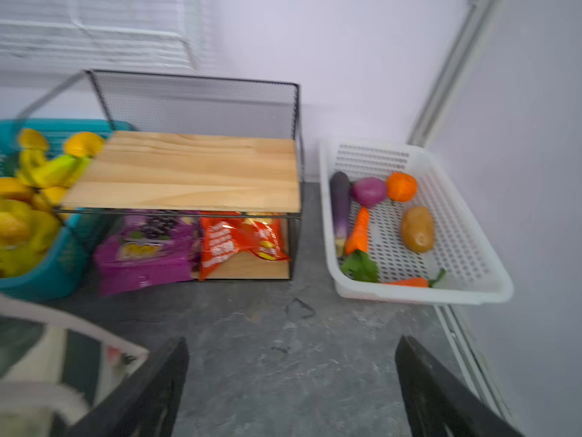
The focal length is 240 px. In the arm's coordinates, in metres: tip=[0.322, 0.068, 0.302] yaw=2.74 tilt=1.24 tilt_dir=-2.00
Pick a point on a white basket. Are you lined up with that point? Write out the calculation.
White basket: at (422, 295)
Going straight down, the gripper lands at: (274, 430)
Offset right in the image ≈ 0.186 m
Offset up in the image ≈ 0.117 m
Image right, in the arm's axes = (cos(yaw), sin(yaw)) = (cos(2.74), sin(2.74)) = (-0.920, 0.391)
Image up, in the arm's axes = (-sin(yaw), cos(yaw)) = (-0.391, -0.920)
Move = offset right * image right + offset up * image up = 0.186 * (-0.920, 0.391) + 0.117 * (-0.391, -0.920) = (-0.217, -0.035) m
Target = tip + move = (0.322, 0.068) + (-0.217, -0.035) = (0.105, 0.033) m
Length of the move = sqrt((-0.217)^2 + (-0.035)^2) = 0.220 m
Lined up (within 0.02 m)? 0.220 >= 0.02, so no
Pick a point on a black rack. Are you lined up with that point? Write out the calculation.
Black rack: at (184, 170)
Going straight down, the gripper lands at: (274, 430)
Offset right in the image ≈ -0.137 m
Offset up in the image ≈ 0.247 m
Image right, in the arm's axes = (cos(yaw), sin(yaw)) = (cos(2.74), sin(2.74)) = (-0.920, 0.391)
Image up, in the arm's axes = (-sin(yaw), cos(yaw)) = (-0.391, -0.920)
Move = offset right * image right + offset up * image up = -0.137 * (-0.920, 0.391) + 0.247 * (-0.391, -0.920) = (0.029, -0.281) m
Target = tip + move = (0.322, 0.068) + (0.029, -0.281) = (0.351, -0.213) m
Length of the move = sqrt(0.029^2 + (-0.281)^2) = 0.282 m
Lined up (within 0.02 m)? 0.282 >= 0.02, so no
